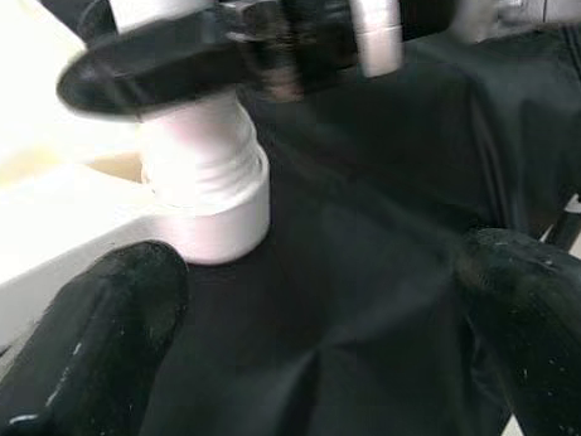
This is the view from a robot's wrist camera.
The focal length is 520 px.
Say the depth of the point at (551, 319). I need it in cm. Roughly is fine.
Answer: Around 7cm.
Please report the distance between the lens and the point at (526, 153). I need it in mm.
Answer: It's about 293mm away.
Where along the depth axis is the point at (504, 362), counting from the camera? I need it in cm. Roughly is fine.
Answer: Roughly 8cm.
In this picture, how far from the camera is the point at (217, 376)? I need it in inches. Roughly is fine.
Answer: Looks like 7in.
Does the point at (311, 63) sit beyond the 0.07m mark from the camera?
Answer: Yes
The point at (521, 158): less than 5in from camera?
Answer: No
